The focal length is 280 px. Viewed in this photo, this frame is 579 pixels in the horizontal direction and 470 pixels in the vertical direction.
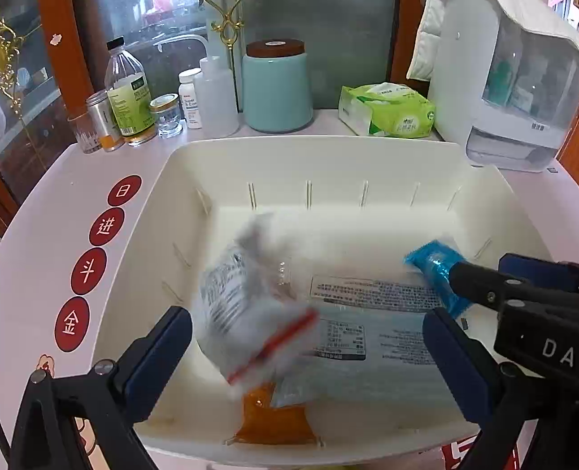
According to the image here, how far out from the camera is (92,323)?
0.708 feet

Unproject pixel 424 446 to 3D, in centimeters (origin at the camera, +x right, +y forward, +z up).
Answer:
(6.2, 9.0, -10.1)

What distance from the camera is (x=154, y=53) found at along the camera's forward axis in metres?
0.385

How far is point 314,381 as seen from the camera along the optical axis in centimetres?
15.2

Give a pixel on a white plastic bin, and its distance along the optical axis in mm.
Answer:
[288,161], 255 mm

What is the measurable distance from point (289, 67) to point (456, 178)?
0.261 meters

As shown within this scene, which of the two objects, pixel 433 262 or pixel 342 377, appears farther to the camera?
pixel 433 262

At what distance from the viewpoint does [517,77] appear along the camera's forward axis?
0.238 metres

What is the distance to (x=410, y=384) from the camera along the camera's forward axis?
14.9 cm

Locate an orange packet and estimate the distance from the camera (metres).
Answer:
(275, 420), 0.151 metres

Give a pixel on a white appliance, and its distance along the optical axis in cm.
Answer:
(508, 75), 24.5 cm

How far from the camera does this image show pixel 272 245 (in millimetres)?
270

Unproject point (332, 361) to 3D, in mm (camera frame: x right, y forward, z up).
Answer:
(26, 158, -79)

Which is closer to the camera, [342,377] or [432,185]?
[342,377]

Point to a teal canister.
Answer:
(277, 89)

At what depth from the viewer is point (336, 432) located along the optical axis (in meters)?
0.156

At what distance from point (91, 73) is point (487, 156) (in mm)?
753

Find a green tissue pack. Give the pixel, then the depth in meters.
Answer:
[389,109], 0.346 meters

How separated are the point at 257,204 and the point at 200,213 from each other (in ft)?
0.206

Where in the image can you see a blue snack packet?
(436,268)

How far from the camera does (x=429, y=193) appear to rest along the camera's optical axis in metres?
0.280

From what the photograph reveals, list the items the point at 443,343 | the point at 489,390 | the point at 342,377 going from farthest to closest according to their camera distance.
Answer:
the point at 342,377
the point at 443,343
the point at 489,390

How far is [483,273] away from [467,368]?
6.5 cm
